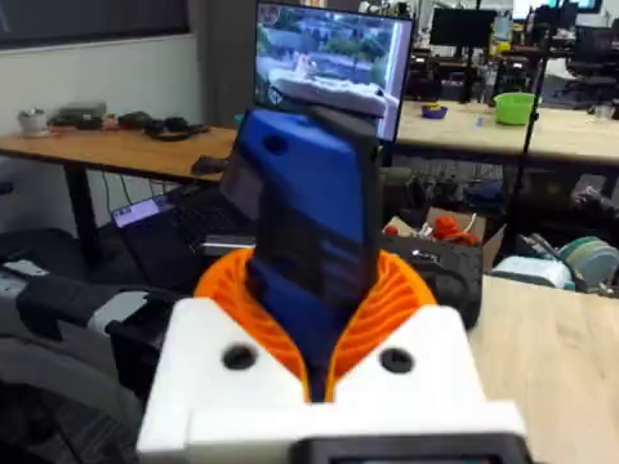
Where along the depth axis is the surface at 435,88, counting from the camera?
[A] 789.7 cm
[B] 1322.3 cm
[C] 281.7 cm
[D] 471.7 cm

[C]

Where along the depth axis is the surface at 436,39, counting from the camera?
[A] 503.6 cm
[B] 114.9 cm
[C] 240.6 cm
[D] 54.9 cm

[A]

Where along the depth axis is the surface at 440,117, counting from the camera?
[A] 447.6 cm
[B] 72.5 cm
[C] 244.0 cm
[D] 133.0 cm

[C]

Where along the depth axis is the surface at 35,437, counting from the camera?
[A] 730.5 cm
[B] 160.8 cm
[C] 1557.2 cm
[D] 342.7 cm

[B]

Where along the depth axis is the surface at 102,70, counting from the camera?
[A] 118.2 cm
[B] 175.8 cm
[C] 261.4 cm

[C]

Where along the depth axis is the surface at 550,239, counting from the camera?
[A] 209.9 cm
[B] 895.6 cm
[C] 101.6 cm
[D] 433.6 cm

[A]

